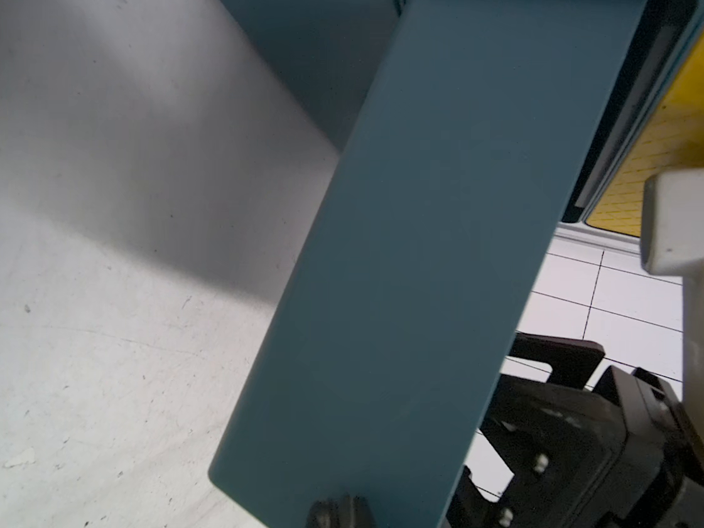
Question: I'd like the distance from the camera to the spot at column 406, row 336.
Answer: Somewhere near 10.5 cm.

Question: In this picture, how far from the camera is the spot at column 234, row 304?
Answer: Around 22.1 cm.

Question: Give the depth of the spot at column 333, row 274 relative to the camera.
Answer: It's roughly 11.4 cm from the lens.

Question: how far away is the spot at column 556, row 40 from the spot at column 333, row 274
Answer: Roughly 7.6 cm in a straight line.

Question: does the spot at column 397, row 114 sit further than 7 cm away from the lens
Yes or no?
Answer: yes

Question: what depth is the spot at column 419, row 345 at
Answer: 10.4 cm, roughly.

